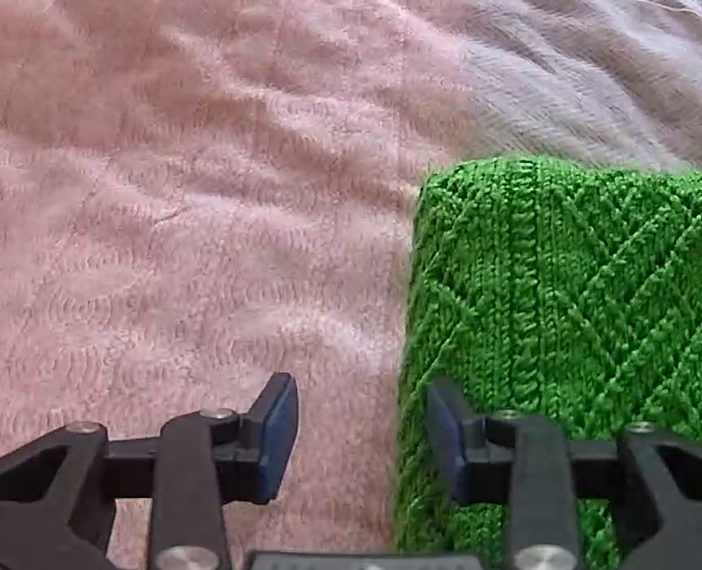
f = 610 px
<question>Give a pixel on the folded green knit sweater, and its distance along the optical axis in millimetres. Answer in JSON.</question>
<answer>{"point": [631, 309], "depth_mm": 170}</answer>
<question>How far off is the point at 17,85 from whoever took this picture in millimetres? Answer in JSON.</question>
<answer>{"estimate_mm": 290}</answer>
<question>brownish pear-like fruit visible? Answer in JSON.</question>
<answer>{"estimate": false}</answer>
